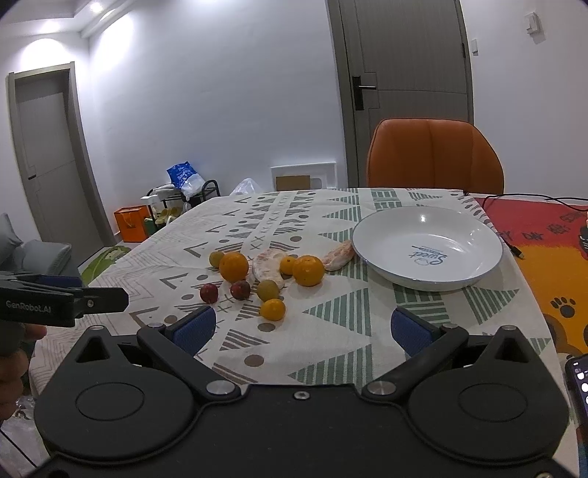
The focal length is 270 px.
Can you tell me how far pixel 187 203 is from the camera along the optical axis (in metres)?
2.021

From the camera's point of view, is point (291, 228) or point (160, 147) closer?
point (291, 228)

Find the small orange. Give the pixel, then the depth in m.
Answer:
(273,309), 0.286 m

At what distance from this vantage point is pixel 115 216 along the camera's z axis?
2297mm

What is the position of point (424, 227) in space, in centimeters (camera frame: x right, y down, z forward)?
(19.3, -2.5, 40.2)

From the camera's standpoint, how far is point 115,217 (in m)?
2.302

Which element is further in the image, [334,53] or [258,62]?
[258,62]

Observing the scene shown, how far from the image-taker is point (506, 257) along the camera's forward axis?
0.298m

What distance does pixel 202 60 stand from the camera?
1.601 meters

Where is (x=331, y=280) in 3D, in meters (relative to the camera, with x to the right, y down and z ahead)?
(0.037, 0.047, 0.341)

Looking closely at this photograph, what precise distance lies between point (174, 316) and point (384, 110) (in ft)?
5.588

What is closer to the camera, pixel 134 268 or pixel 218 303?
pixel 218 303

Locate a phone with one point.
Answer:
(579,379)

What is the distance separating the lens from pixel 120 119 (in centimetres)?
193.6

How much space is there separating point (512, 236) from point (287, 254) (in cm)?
39.1

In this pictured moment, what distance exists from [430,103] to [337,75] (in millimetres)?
624

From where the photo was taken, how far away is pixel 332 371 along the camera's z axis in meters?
0.221

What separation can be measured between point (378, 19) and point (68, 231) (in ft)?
10.201

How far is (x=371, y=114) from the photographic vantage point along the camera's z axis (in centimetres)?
158.8
